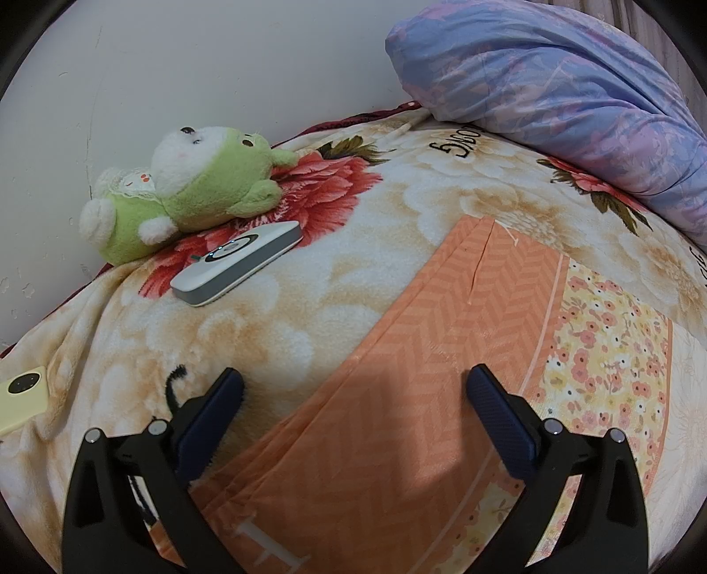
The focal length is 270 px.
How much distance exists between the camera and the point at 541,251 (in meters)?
0.156

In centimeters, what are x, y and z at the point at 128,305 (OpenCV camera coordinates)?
(-18.8, 0.9, 16.7)

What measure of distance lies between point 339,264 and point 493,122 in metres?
0.327

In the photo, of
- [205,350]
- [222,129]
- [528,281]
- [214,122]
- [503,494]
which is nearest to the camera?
[503,494]

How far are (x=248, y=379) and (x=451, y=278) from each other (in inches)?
4.31

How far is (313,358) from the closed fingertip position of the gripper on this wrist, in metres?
0.029

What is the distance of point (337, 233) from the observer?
0.183 m

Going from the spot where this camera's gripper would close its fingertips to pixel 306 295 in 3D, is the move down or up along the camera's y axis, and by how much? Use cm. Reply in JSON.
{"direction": "up", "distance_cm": 3.6}

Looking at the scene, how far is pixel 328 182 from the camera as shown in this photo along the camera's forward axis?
0.845 feet

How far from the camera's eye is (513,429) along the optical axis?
0.066 metres

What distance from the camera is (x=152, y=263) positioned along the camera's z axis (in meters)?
0.206

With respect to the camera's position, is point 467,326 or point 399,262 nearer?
point 467,326

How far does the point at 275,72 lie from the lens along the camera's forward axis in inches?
12.05

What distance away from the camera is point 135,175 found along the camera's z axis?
0.191 metres

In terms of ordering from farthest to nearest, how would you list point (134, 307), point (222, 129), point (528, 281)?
point (222, 129)
point (134, 307)
point (528, 281)

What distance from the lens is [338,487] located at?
77 mm

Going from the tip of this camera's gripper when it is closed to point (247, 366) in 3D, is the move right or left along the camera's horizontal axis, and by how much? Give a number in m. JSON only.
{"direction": "left", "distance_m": 0.048}

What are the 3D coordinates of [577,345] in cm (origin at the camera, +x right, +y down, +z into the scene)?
(12.2, 2.8, 10.8)

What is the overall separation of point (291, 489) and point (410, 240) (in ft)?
0.483

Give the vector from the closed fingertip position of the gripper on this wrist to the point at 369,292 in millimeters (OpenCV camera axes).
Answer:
(6, -38, 5)

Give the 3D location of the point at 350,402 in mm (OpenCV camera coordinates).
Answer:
(-1, 41, 97)

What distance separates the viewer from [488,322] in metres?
0.121

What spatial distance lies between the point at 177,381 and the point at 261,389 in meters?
0.049

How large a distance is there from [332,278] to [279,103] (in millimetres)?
378

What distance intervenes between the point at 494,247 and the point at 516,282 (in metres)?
0.031

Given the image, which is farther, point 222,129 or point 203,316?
point 222,129

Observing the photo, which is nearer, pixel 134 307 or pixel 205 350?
pixel 205 350
